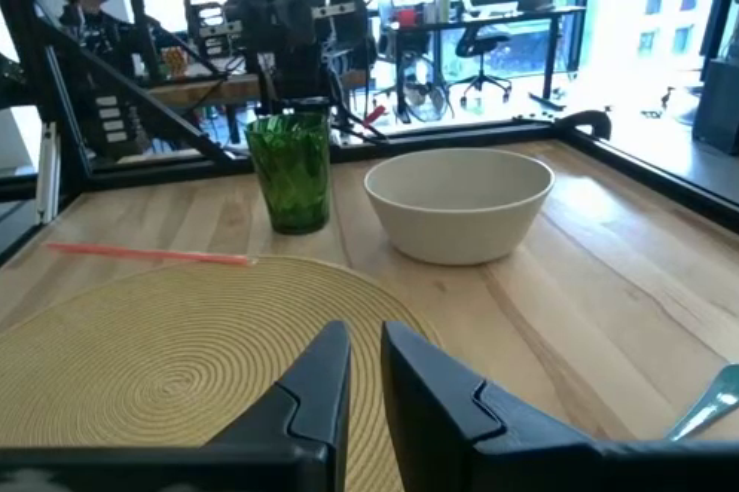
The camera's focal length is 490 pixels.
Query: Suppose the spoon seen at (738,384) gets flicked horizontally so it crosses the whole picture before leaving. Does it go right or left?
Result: left
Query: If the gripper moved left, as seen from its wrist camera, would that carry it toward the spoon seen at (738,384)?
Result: no
